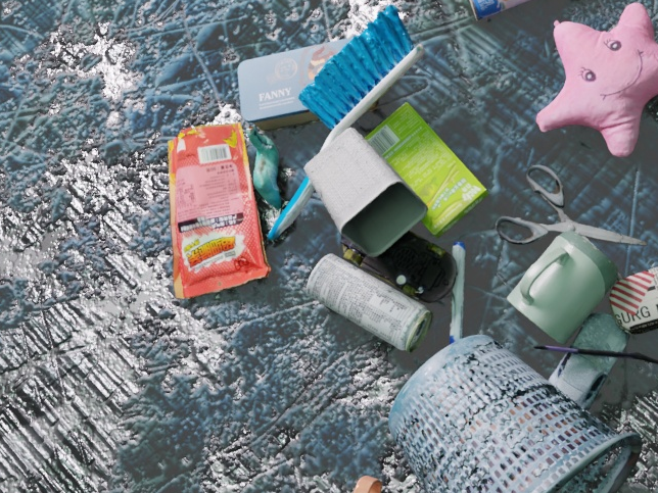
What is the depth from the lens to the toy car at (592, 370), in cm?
104.4
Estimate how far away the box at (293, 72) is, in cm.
119.3
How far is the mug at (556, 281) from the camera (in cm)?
103.2
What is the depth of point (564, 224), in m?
1.094
